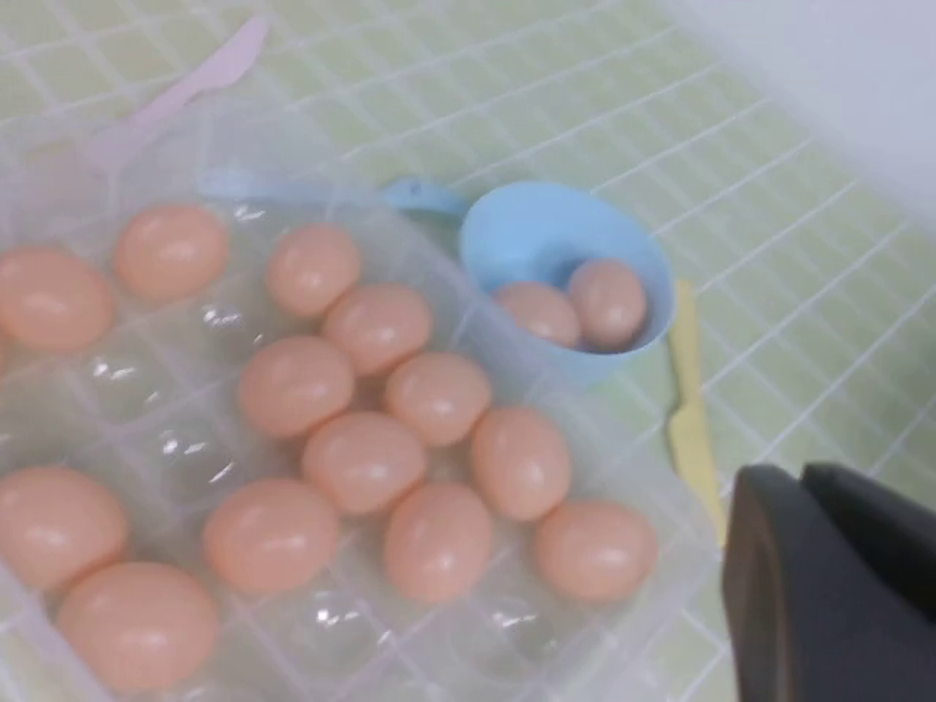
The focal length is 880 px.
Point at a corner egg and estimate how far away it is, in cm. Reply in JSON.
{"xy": [591, 549], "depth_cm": 38.0}
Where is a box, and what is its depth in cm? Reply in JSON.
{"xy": [146, 416], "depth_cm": 39.0}
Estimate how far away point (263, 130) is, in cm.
46.6
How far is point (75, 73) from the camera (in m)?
0.52
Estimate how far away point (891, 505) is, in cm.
10.0
